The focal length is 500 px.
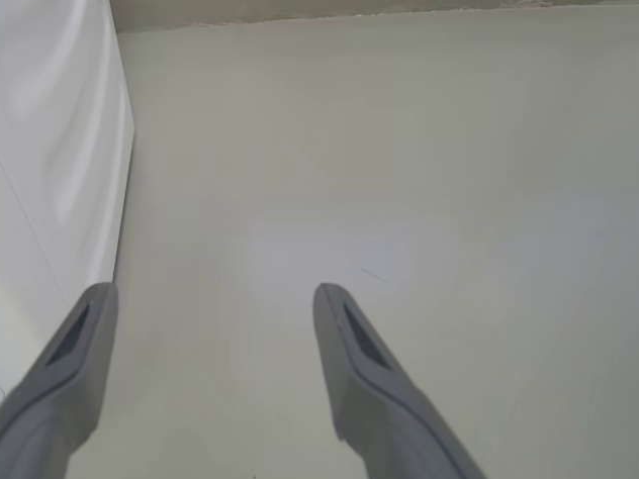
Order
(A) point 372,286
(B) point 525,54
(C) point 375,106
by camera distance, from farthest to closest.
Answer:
(B) point 525,54, (C) point 375,106, (A) point 372,286

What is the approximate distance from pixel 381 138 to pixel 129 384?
43.3 cm

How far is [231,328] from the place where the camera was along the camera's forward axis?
46.1 cm

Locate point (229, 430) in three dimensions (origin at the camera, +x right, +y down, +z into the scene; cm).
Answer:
(-7.1, 15.3, 39.9)

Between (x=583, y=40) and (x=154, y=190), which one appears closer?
(x=154, y=190)

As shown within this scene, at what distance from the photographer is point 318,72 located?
0.779 metres

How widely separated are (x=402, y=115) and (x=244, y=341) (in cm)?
40.2

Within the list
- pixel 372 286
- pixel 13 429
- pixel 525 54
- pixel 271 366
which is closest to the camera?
pixel 13 429

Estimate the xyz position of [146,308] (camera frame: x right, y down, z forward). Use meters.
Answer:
(-0.165, 0.068, 0.464)

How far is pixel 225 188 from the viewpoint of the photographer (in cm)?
58.7

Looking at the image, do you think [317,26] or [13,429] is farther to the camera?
[317,26]

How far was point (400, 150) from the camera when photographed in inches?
25.88

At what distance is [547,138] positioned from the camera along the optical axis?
0.691 meters

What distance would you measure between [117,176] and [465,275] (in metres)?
0.369

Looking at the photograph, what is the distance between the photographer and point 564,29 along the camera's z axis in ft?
2.959

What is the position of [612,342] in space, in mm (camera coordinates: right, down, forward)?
(245, 87, 497)

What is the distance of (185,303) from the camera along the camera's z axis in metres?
0.474

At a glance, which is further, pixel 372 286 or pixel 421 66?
pixel 421 66

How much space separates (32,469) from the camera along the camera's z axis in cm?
5.6

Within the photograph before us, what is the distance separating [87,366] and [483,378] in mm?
431

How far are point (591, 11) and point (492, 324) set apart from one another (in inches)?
28.46

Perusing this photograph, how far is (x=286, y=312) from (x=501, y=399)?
0.185m

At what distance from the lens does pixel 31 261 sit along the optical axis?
0.883 feet
